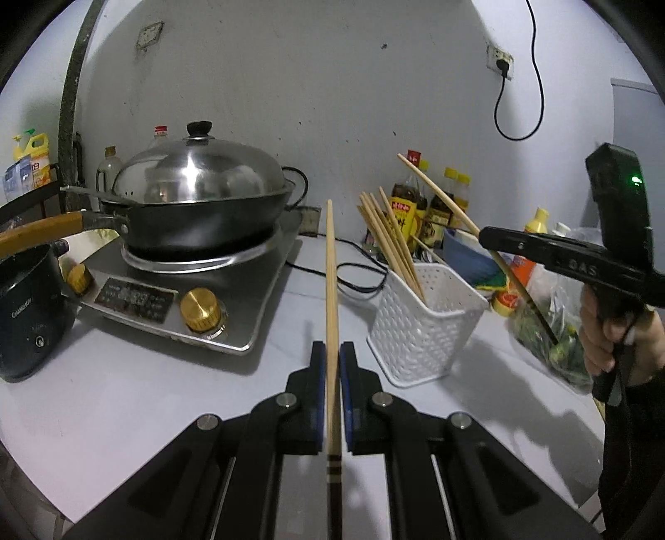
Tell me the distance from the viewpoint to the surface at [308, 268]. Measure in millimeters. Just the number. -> 496
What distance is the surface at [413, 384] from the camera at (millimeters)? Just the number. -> 282
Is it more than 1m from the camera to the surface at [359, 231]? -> Nope
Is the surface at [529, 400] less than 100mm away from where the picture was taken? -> Nope
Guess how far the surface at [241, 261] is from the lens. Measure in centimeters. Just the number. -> 32.3
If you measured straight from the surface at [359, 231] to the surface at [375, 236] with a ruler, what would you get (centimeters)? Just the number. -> 39.7
